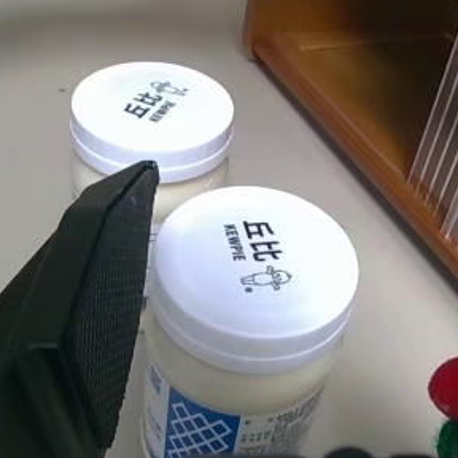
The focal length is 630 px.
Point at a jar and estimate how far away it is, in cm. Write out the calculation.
Pixel: (142, 110)
Opposite edges: (73, 154), (228, 154)
Apparent size = 228 - 73 = 155 px
True size ≈ 4.8 cm
Depth = focal length × true size / apparent size = 630 × 4.8 / 155 = 19.5 cm
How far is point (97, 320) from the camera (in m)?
0.078
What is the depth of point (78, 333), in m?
0.071
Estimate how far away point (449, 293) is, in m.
0.285
